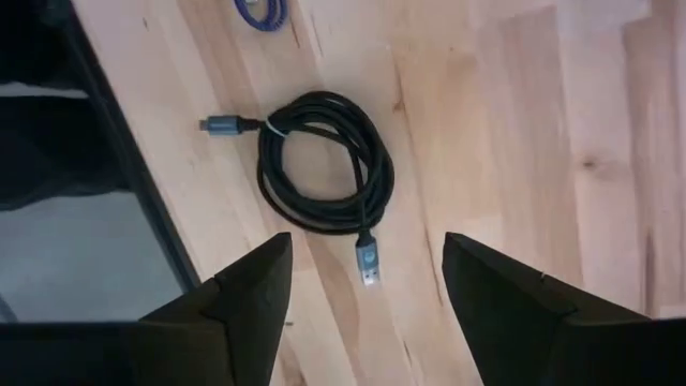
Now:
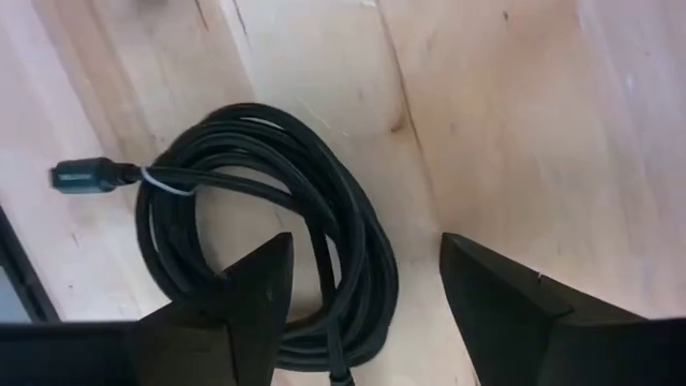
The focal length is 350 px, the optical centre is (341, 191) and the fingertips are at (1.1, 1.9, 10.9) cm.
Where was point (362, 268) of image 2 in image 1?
[378, 175]
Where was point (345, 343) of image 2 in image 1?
[367, 216]
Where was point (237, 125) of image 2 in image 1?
[322, 102]
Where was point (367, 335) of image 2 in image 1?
[375, 207]
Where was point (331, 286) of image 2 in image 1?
[361, 184]
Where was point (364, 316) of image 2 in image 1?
[378, 201]
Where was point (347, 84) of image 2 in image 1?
[372, 84]
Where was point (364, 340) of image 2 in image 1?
[374, 210]
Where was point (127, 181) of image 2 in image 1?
[251, 128]
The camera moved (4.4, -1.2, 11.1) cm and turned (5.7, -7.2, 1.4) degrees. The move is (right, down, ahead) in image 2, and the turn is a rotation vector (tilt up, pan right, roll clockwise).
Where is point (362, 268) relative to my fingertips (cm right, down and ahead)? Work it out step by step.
Match in image 1: (378, 175)
Lens distortion: small
With the camera's turn undone = (378, 175) rotated by (-5.7, 7.2, -1.4) degrees = (423, 208)
Parallax in x = 423 − 362 = 61 px
Pixels from centre = 423 − 341 = 82 px
Depth = (focal length × move right − pixels from centre × move ahead) / parallax = (350 × 4.4 − 82 × 11.1) / 61 = (1540 − 910.2) / 61 = 629.8 / 61 = 10.3 cm
Right of the camera = (x − centre x) × depth / focal length = (362 − 341) × 10.3 / 350 = 0.6 cm
Down from the camera = (y − centre y) × depth / focal length = (268 − 191) × 10.3 / 350 = 2.3 cm
Offset = (right, down, depth) − fingertips = (0.6, 2.3, 10.3) − (1.1, 1.9, 10.9) = (-0.5, 0.4, -0.6) cm
Between the fingers? yes
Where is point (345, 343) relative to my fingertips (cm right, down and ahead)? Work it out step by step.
Match in image 1: (367, 216)
Lens distortion: small
With the camera's turn undone = (367, 216) rotated by (-5.7, 7.2, -1.4) degrees = (414, 251)
Parallax in y = 251 − 343 = -92 px
Pixels from centre = 251 − 191 = 60 px
Depth = (focal length × move down − pixels from centre × move ahead) / parallax = (350 × (-1.2) − 60 × 11.1) / (-92) = (-420 − 666) / (-92) = -1086 / (-92) = 11.8 cm
Right of the camera = (x − centre x) × depth / focal length = (345 − 341) × 11.8 / 350 = 0.1 cm
Down from the camera = (y − centre y) × depth / focal length = (343 − 191) × 11.8 / 350 = 5.1 cm
Offset = (right, down, depth) − fingertips = (0.1, 5.1, 11.8) − (1.1, 1.9, 10.9) = (-1.0, 3.2, 0.9) cm
Between the fingers? no
